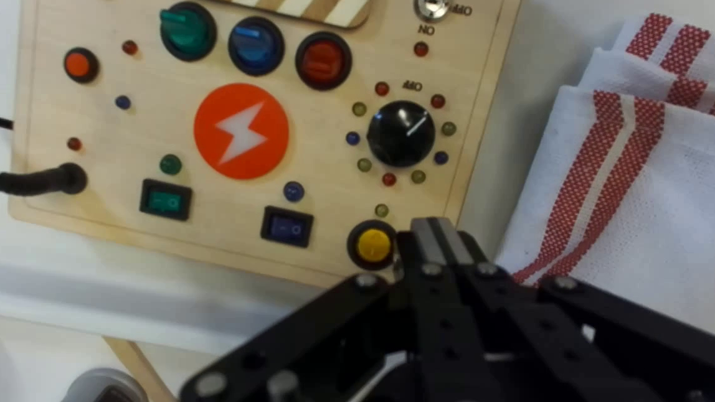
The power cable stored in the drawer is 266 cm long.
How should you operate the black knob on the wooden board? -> Grip its sides and twist gently
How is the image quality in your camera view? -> The picture is a little soft and grainy, but the main objects are clear enough to make out.
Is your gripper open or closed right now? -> Closed, or nearly so
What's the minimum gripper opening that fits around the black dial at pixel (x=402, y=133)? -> around 2.6 cm
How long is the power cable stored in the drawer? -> 266 cm
